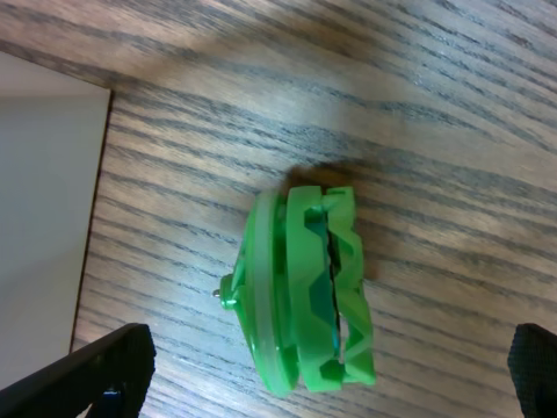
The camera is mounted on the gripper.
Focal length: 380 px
Which way, and how far, should the hand shift sideways to be centered on the green spinning-top toy at <304, 289>?
Answer:
Roughly 0.4 cm to the left for the green spinning-top toy at <304, 289>.
Homework: in the wrist camera image, how far above or below the gripper axis is the green spinning-top toy at <304, 289>?
Answer:
About 2.6 cm up.
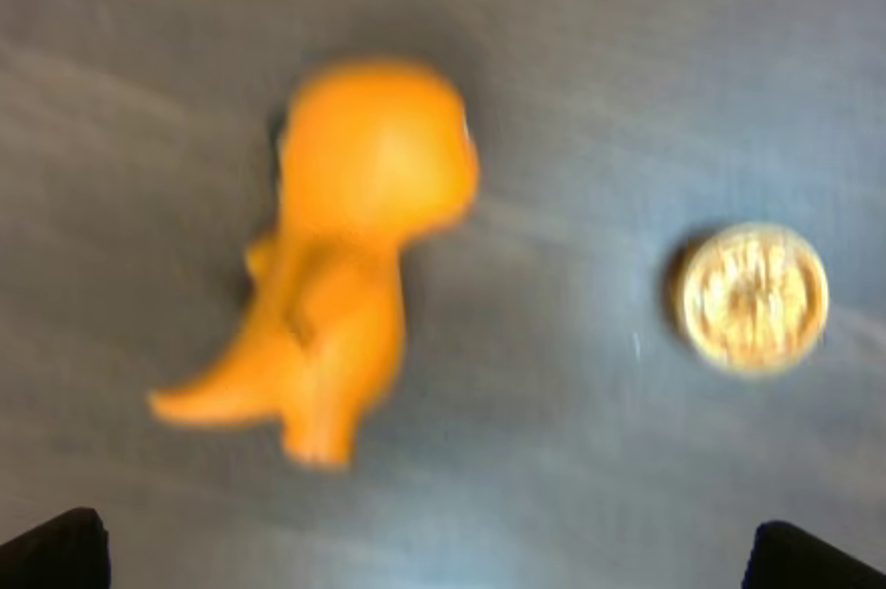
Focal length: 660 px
Which way, and how far, should the hand shift sideways to be centered on the gold coin at <753, 299>?
Answer:
Roughly 11.6 cm to the right for the gold coin at <753, 299>.
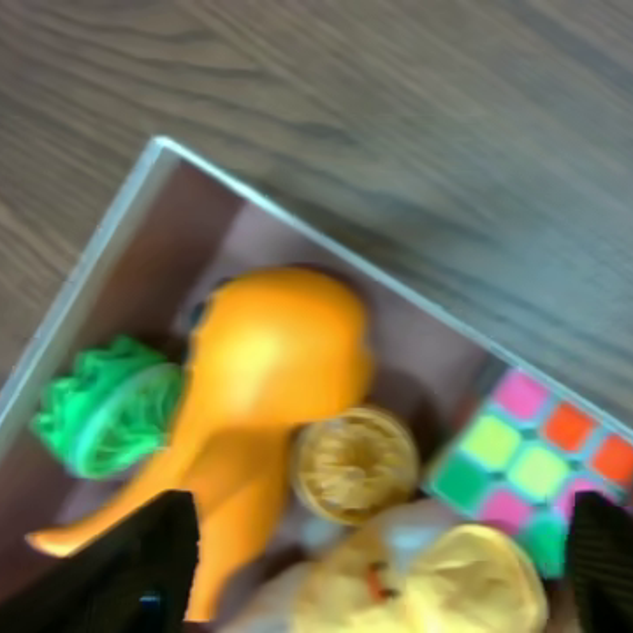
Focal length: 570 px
Which way, and how far, should the hand shift sideways to be centered on the yellow toy?
Answer:
Roughly 2.8 cm to the right for the yellow toy.
